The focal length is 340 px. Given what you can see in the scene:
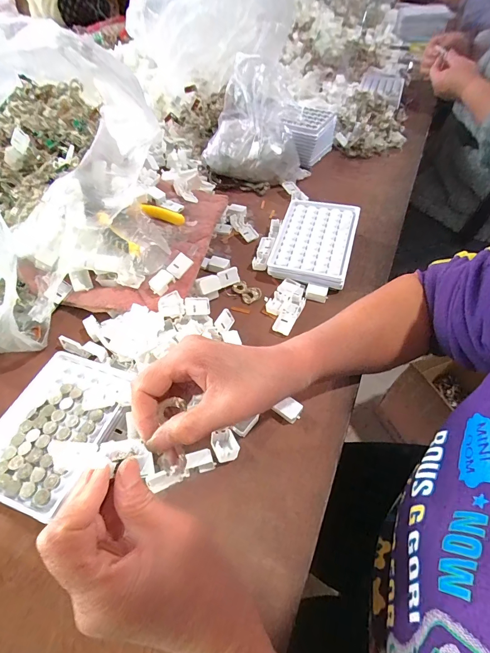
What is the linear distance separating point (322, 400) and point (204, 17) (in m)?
0.711

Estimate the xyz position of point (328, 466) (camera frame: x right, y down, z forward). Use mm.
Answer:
(72, 122, 296)

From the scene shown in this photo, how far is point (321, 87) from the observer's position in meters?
0.791

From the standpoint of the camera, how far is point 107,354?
35.6cm

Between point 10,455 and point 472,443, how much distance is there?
353 millimetres

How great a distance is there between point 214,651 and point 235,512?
0.332 feet

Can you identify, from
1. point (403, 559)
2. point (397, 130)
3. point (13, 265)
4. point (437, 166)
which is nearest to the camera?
point (403, 559)

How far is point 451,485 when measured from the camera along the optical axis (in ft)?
0.780

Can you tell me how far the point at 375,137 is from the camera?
65.3 centimetres

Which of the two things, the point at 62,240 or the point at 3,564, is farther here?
the point at 62,240

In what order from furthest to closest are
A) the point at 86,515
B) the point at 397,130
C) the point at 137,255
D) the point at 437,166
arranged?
the point at 437,166 > the point at 397,130 > the point at 137,255 > the point at 86,515

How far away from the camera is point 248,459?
0.987 feet

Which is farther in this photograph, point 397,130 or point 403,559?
point 397,130

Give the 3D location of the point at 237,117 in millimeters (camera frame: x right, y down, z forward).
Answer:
(-12, -333, 542)

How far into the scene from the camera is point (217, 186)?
1.862ft

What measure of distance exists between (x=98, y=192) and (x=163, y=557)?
397mm

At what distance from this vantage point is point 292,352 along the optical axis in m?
0.256

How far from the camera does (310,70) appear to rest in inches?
32.49

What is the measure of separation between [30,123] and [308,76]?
2.054 ft

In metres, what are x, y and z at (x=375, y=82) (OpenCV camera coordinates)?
(0.329, -0.615, 0.859)

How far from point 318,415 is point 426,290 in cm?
16.5

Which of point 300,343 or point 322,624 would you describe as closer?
point 300,343

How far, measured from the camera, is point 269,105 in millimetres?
512
